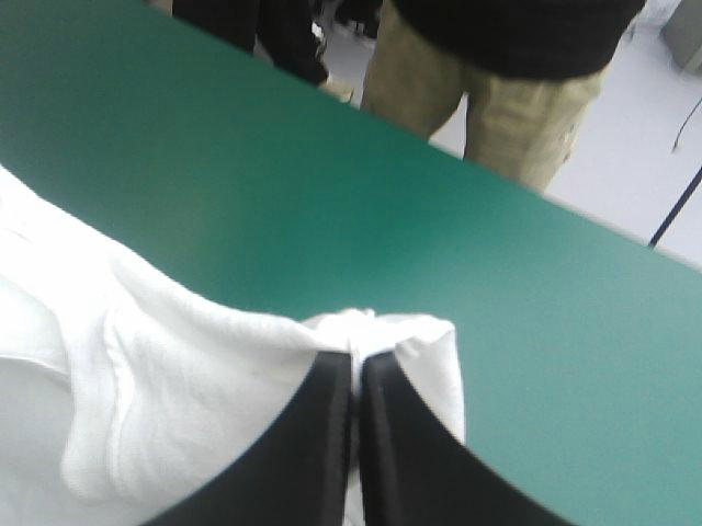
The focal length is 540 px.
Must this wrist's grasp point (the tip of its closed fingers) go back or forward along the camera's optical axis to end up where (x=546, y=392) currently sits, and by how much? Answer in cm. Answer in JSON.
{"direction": "forward", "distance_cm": 40.0}

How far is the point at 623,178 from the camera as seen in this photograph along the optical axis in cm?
181.6

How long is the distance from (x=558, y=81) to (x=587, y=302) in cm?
35.5

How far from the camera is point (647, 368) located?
54.6 centimetres

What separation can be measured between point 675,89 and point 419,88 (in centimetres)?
171.4

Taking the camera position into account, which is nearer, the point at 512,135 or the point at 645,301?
the point at 645,301

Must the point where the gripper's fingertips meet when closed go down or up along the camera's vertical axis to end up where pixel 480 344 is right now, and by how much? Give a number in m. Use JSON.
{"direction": "down", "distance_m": 0.076}

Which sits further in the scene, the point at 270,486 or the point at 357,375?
the point at 357,375

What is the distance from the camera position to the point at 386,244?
2.007ft

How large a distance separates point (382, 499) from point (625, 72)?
2.467 metres

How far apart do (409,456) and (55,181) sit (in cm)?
63.7

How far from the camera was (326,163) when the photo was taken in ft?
2.218

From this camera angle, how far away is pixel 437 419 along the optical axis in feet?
0.286

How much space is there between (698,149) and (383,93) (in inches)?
60.54

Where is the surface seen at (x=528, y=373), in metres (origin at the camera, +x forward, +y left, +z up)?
(0.533, -0.174, -0.133)

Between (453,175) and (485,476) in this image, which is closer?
(485,476)

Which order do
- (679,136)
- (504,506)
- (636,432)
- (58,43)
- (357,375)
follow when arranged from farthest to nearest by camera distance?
(679,136)
(58,43)
(636,432)
(357,375)
(504,506)

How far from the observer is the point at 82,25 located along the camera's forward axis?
0.767 m

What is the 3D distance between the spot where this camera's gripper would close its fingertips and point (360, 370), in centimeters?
2.0

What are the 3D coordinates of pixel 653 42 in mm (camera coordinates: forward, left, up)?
(2320, -1286, 830)

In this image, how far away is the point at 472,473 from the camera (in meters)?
0.071

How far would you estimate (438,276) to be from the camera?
1.944ft

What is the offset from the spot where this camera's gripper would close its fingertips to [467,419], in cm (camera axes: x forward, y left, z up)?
(37.7, -10.7, -13.5)

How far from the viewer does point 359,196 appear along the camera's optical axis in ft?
2.134

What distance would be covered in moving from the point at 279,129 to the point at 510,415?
434 mm

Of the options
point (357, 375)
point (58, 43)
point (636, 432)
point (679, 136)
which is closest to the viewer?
point (357, 375)

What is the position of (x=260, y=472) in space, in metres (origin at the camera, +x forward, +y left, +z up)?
(0.070, 0.011, -0.030)
